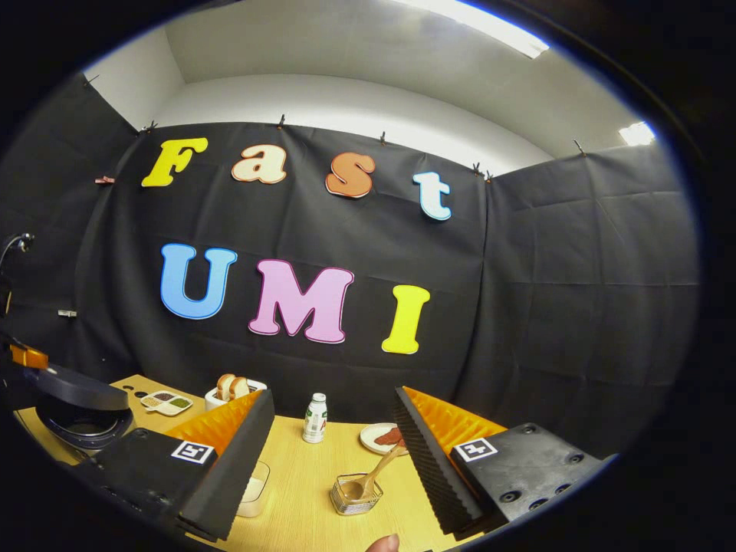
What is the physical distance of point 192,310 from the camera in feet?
2.461

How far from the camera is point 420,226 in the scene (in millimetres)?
1059

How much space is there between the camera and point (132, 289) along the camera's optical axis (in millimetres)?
658

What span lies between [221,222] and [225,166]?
0.314 metres

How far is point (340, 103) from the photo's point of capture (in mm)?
1166

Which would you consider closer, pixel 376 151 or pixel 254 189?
pixel 254 189

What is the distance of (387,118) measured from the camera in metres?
1.243

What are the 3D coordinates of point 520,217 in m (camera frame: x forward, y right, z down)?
(1.072, 0.800, -0.340)

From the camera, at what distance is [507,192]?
116.8cm

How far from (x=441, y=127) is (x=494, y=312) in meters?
1.361

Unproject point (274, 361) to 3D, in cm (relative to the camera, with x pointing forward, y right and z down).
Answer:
(81.5, -33.5, 36.0)

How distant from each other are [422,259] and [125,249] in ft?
4.268

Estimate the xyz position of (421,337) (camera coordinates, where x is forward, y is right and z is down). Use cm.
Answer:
(97.9, 22.6, 28.5)

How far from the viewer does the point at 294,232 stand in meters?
0.903

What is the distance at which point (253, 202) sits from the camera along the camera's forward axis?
870 millimetres

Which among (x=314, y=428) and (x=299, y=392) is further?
(x=299, y=392)

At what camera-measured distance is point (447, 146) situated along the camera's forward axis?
1.323 meters

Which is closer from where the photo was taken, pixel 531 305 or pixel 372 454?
pixel 372 454

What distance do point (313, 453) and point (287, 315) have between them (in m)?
0.552

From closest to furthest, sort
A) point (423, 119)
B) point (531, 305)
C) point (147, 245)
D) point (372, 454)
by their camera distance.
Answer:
point (372, 454), point (147, 245), point (531, 305), point (423, 119)

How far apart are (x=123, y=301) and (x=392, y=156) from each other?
1.456 m

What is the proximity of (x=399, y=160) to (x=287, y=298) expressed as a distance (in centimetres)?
90.4

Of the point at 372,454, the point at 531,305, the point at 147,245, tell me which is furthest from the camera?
the point at 531,305
